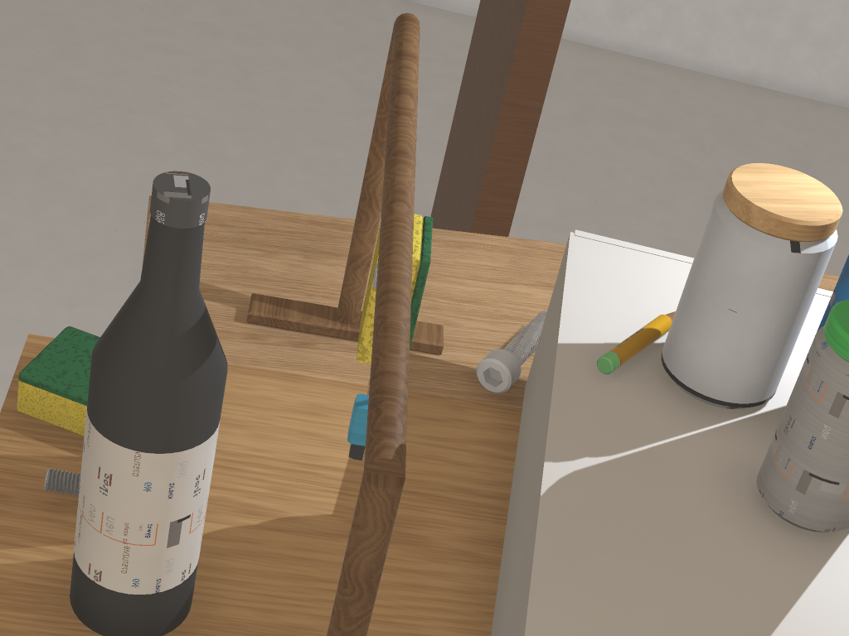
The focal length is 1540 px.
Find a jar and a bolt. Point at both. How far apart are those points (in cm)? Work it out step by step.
Jar: at (751, 285), depth ≈ 94.7 cm
Bolt: at (510, 358), depth ≈ 121.6 cm
Offset in the image plane ≈ 14.3 cm
Depth offset = 121.6 - 94.7 = 26.9 cm
Total distance = sqrt(offset in the image plane^2 + depth offset^2) = sqrt(14.3^2 + 26.9^2) = 30.5 cm
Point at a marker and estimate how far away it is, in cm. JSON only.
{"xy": [635, 344], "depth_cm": 102.6}
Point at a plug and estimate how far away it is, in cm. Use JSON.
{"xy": [358, 427], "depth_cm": 79.3}
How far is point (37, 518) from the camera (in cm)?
100.7
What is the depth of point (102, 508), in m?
0.884
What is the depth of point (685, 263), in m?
1.152
